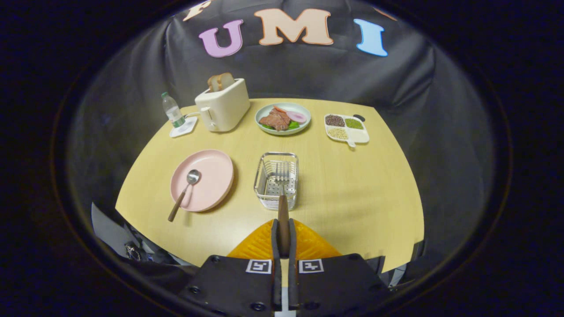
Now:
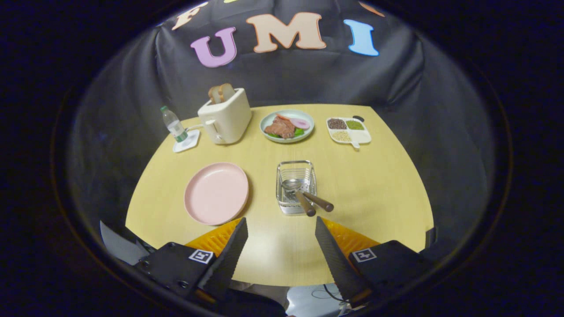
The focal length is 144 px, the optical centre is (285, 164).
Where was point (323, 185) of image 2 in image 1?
[311, 181]
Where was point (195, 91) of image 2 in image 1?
[199, 80]
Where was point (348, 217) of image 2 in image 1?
[332, 218]
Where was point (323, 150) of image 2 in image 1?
[316, 145]
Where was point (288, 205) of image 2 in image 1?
[268, 199]
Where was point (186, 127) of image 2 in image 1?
[185, 114]
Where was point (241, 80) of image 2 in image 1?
[244, 71]
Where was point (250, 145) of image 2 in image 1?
[243, 135]
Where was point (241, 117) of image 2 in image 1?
[237, 107]
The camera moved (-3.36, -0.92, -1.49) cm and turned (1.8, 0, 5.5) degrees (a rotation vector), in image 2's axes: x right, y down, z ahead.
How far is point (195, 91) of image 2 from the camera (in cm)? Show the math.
Match in image 1: (199, 80)
Lens distortion: too large to triangulate
Depth: about 67.6 cm
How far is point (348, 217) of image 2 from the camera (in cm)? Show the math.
Match in image 1: (332, 218)
Lens distortion: too large to triangulate
Depth: about 30.8 cm
